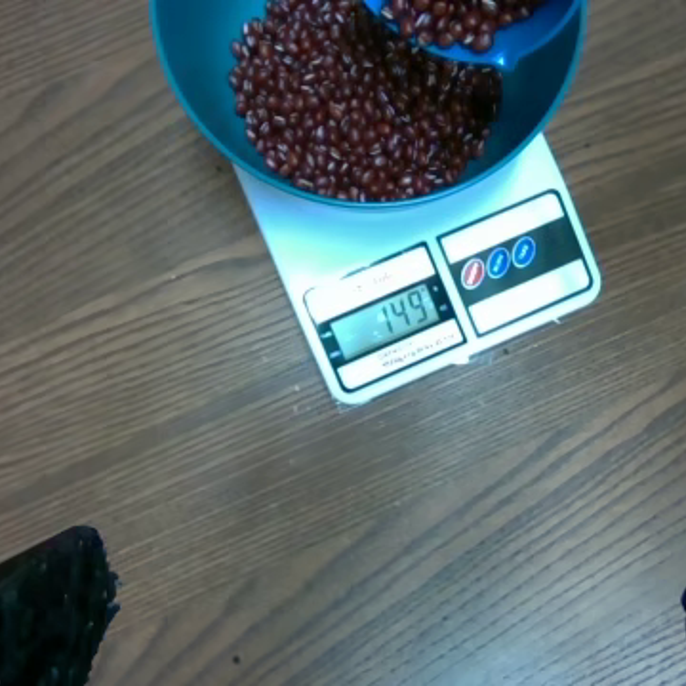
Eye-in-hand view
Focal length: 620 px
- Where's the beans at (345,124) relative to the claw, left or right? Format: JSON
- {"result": "left"}
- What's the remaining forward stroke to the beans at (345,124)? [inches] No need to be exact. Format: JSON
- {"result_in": 9}
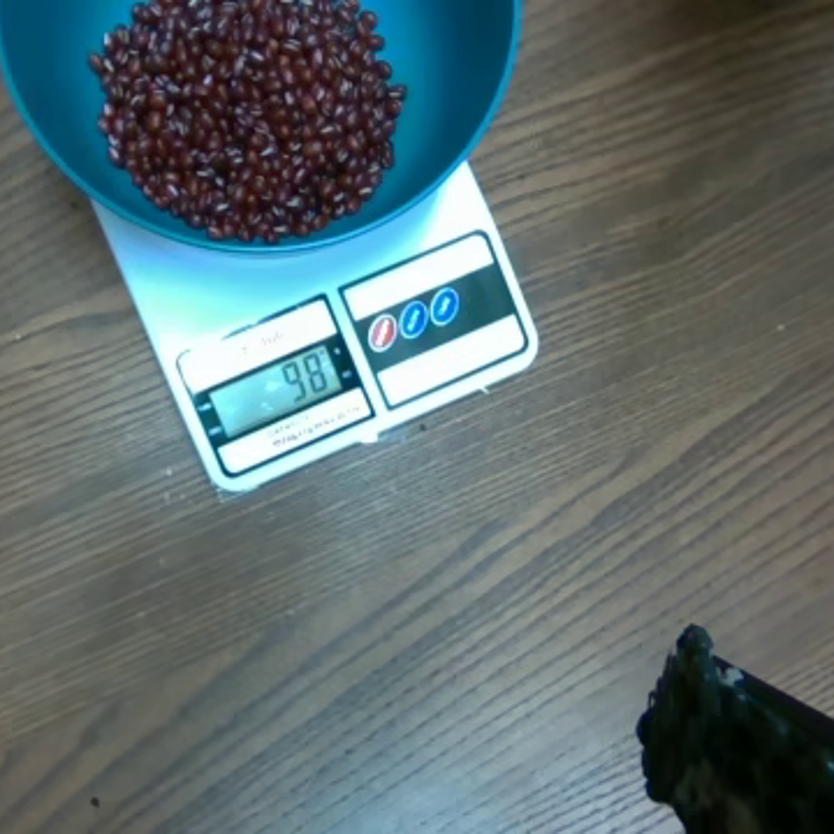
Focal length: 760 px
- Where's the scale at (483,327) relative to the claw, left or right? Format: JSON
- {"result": "right"}
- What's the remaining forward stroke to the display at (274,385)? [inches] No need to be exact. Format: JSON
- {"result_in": 9}
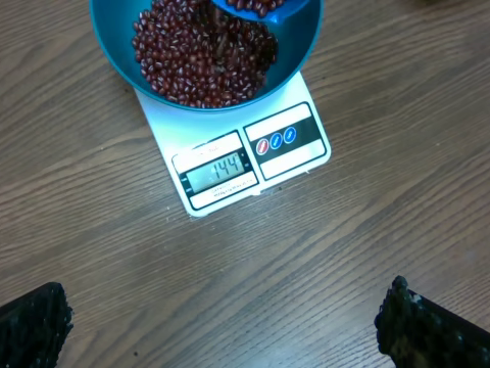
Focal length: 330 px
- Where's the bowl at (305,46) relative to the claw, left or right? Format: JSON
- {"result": "right"}
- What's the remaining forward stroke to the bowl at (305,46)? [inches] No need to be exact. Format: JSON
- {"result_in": 8}
